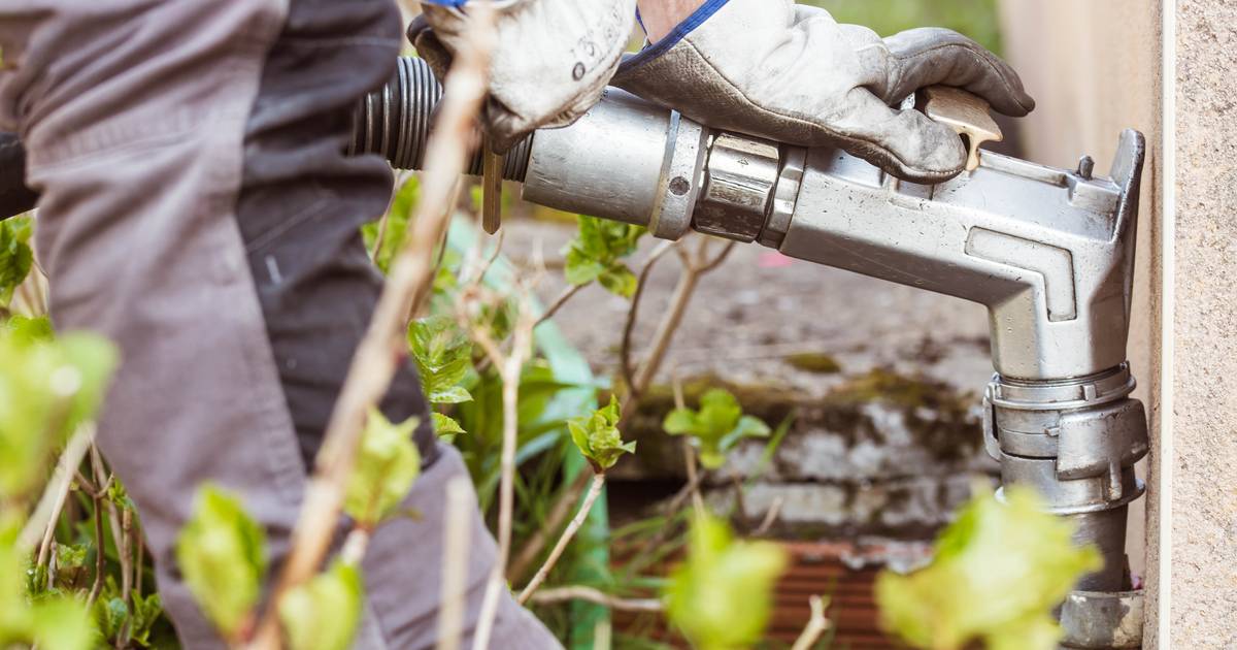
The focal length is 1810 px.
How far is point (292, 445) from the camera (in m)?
0.780
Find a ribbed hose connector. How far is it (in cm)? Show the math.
Location: (412, 122)
Edge pixels: (360, 101), (526, 166)
Size in the image = sqrt((526 - 360)^2 + (166 - 101)^2) = 178 px
Physical size: about 9.9 cm
Depth = focal length * physical size / size in the image = 1810 * 9.9 / 178 = 100.7 cm
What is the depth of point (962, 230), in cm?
103.6
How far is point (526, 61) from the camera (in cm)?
87.7
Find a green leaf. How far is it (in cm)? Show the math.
Location: (223, 559)
Edge pixels: (211, 485), (233, 639)
Size in the image = sqrt((233 - 211)^2 + (639 - 485)^2) = 156 px
Physical size: about 5.6 cm
Depth = focal length * physical size / size in the image = 1810 * 5.6 / 156 = 65.0 cm
